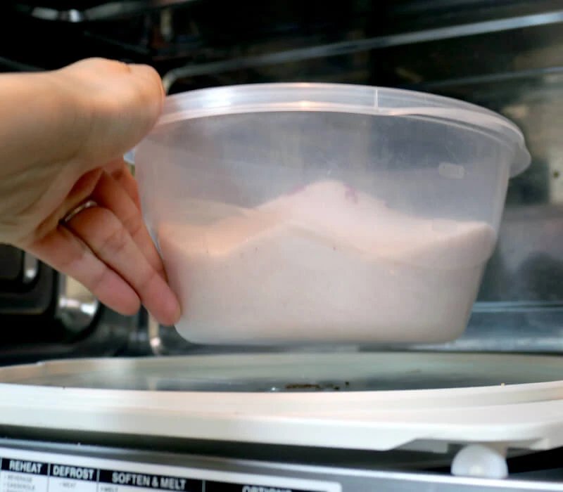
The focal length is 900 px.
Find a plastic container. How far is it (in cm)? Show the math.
Location: (324, 210)
Endpoints: (143, 213), (501, 210)
Span in pixels = √((501 − 143)² + (213 − 210)²) = 358 px
Real span ≈ 16.5 cm
Distance from the camera = focal length × real span ÷ span in pixels = 900 × 16.5 ÷ 358 = 41.5 cm
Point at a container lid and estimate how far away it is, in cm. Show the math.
Location: (343, 102)
Endpoints: (168, 97), (520, 131)
Span in pixels = √((520 − 168)² + (131 − 97)²) = 354 px
Real span ≈ 15.8 cm
Distance from the camera = focal length × real span ÷ span in pixels = 900 × 15.8 ÷ 354 = 40.2 cm
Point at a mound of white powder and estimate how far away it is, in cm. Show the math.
Location: (324, 271)
Endpoints: (169, 274), (481, 271)
Span in pixels = √((481 − 169)² + (274 − 271)²) = 312 px
Real span ≈ 14.5 cm
Distance from the camera = focal length × real span ÷ span in pixels = 900 × 14.5 ÷ 312 = 41.8 cm
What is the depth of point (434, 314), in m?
0.430
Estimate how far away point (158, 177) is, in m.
0.436
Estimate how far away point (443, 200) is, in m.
0.421
